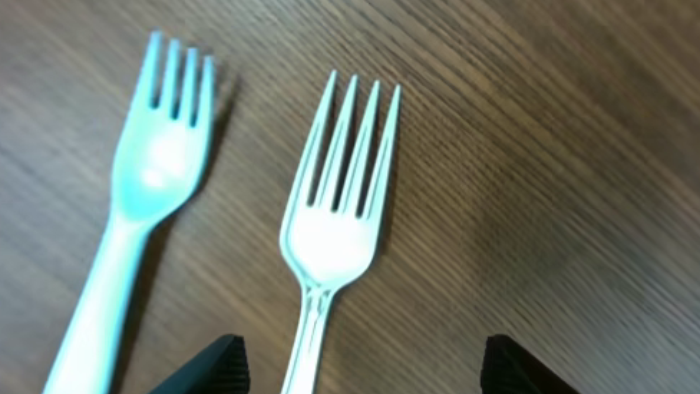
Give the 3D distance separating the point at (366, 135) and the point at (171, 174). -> 0.059 m.
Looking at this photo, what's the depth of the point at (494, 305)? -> 0.147 m.
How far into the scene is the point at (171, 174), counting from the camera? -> 0.140 m.
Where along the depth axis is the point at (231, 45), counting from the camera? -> 0.134 m.
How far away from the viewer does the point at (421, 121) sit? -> 0.134 m.
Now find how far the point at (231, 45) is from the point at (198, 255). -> 0.068 m.
